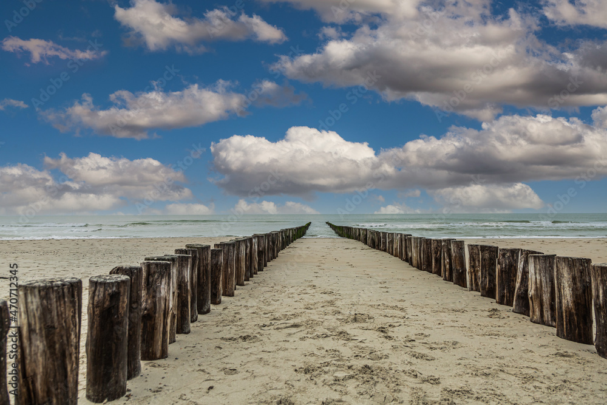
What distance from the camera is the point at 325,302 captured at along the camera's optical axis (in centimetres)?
592

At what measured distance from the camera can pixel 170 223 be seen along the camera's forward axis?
57250 mm

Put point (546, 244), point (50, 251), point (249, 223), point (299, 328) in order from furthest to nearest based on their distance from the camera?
point (249, 223), point (546, 244), point (50, 251), point (299, 328)

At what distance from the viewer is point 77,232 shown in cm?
3303

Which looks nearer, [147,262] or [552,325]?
[147,262]

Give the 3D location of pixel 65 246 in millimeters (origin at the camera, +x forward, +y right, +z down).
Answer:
(18047, -11717, 2155)

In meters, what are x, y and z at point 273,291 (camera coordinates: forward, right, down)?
(6.87, -0.56, 1.66)

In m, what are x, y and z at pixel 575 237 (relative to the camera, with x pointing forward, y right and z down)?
(24.72, 18.39, 2.34)

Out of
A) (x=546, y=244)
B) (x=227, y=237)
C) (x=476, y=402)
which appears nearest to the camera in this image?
(x=476, y=402)

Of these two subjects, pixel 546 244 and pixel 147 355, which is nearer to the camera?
pixel 147 355

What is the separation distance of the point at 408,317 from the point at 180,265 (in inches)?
123

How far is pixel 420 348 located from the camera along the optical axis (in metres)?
3.88

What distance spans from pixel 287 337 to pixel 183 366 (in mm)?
1224

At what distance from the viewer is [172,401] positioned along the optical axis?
2820 mm

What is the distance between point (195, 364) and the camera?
350 cm

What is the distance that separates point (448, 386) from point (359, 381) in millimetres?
734

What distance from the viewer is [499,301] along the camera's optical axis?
5.75 meters

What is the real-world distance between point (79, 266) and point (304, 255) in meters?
6.87

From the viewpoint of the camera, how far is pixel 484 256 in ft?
20.4

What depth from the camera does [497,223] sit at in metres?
48.2

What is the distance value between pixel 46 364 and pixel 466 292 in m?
6.38

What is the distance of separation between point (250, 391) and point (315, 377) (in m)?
0.58
